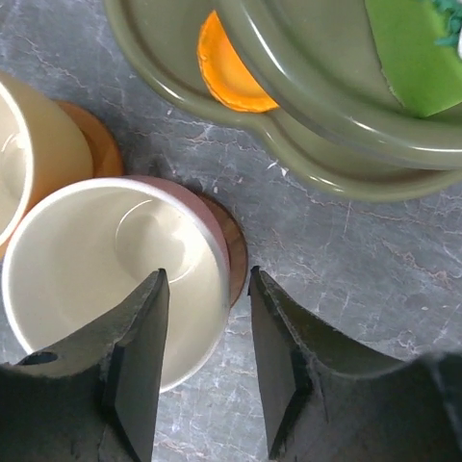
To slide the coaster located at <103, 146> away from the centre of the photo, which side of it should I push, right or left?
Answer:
right
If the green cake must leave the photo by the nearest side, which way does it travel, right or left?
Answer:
right
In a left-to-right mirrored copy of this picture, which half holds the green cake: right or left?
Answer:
left
